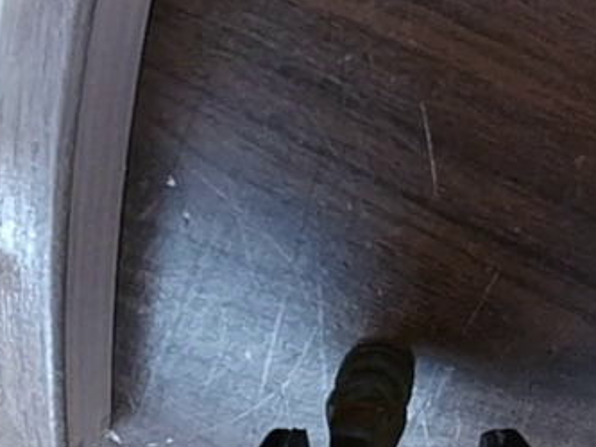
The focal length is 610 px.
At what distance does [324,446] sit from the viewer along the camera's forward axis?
13.9 centimetres

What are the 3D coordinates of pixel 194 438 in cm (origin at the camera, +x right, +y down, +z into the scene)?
(-2.7, 5.5, 14.7)

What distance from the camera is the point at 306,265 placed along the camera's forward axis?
13.0cm

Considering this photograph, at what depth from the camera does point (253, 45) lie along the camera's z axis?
122 mm

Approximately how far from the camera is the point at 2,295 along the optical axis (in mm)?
121

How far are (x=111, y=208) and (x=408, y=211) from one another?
6.5 cm

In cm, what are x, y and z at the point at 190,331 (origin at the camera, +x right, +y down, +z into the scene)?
(-2.5, 2.5, 14.0)

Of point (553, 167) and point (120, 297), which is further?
point (120, 297)

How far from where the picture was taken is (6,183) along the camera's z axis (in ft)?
0.374

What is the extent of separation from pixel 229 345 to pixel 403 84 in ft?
0.230

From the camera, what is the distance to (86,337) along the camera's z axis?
13.1 centimetres

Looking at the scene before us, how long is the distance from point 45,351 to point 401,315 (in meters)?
0.076

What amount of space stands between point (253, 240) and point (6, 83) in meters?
0.061

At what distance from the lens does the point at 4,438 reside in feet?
0.432

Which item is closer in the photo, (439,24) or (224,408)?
(439,24)

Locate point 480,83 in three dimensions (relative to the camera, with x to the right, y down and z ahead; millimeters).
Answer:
(36, -27, 113)

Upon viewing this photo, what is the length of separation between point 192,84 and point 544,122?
7.4cm

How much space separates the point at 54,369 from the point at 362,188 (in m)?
0.077

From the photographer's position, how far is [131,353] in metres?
0.146

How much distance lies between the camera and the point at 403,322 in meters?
0.128
